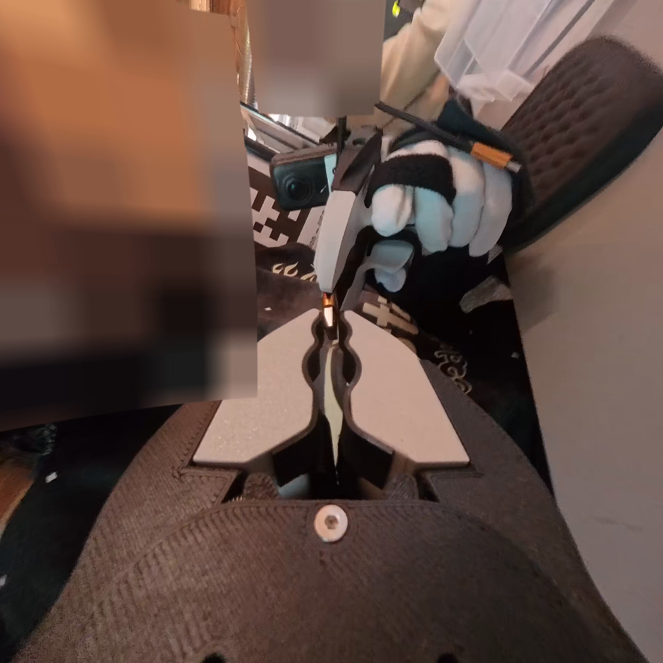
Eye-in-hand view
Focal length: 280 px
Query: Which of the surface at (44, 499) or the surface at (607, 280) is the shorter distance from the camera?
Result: the surface at (607, 280)
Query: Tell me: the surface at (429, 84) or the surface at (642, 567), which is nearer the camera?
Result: the surface at (642, 567)
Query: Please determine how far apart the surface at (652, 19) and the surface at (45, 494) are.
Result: about 54.5 centimetres
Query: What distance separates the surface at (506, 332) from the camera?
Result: about 22.5 centimetres
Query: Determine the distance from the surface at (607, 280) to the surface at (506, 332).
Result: about 7.8 centimetres
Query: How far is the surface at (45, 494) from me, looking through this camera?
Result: about 19.4 centimetres
